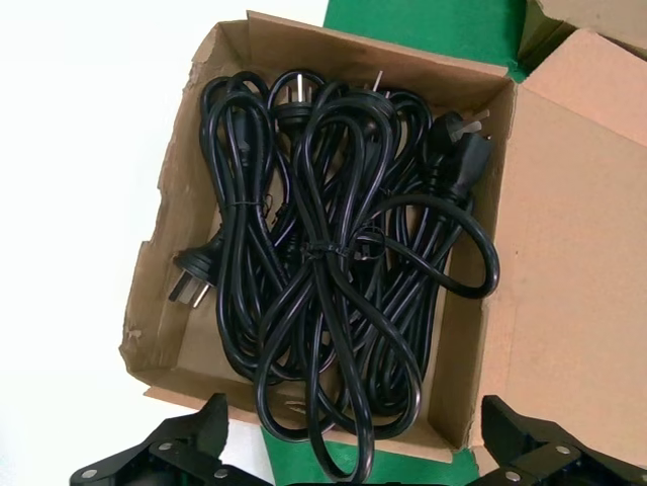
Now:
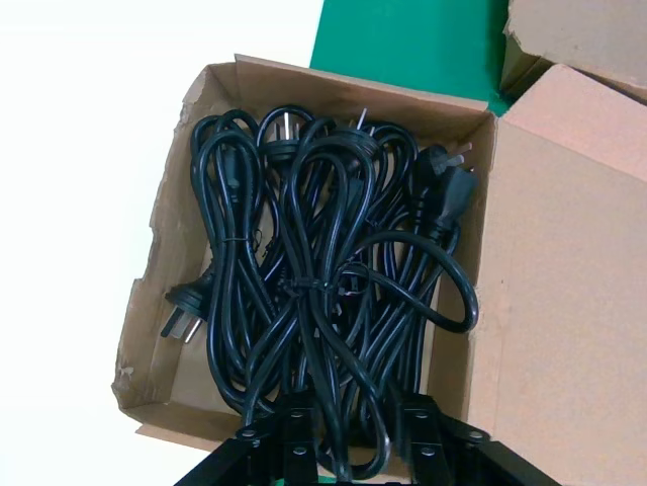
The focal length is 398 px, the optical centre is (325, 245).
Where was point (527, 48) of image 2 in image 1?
[548, 13]
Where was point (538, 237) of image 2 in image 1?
[554, 208]
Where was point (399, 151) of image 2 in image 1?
[413, 119]
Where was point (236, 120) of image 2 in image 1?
[246, 83]
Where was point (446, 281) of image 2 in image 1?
[459, 250]
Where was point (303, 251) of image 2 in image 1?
[318, 214]
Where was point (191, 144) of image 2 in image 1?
[200, 105]
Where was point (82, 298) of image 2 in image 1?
[88, 262]
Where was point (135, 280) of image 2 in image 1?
[143, 243]
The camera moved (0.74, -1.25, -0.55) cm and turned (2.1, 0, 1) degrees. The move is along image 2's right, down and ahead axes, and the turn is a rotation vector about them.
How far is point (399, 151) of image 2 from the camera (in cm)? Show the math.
In image 1: (413, 119)
Lens distortion: small
Without the rotation = (413, 119) rotated by (-2.1, 0, -1) degrees = (410, 133)
Disparity in y = 133 − 151 = -18 px
Pixels from centre = 133 − 245 = -112 px
Depth = (focal length × move down − pixels from centre × move ahead) / disparity = (398 × (-1.25) − (-112) × (-0.55)) / (-18) = (-497.5 − 61.6) / (-18) = -559.1 / (-18) = 31.1 cm
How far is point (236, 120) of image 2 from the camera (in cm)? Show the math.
In image 1: (246, 83)
Lens distortion: small
Without the rotation = (246, 83) rotated by (-2.1, 0, -1) degrees = (244, 101)
Disparity in y = 101 − 120 = -19 px
Pixels from centre = 101 − 245 = -144 px
Depth = (focal length × move down − pixels from centre × move ahead) / disparity = (398 × (-1.25) − (-144) × (-0.55)) / (-19) = (-497.5 − 79.2) / (-19) = -576.7 / (-19) = 30.4 cm
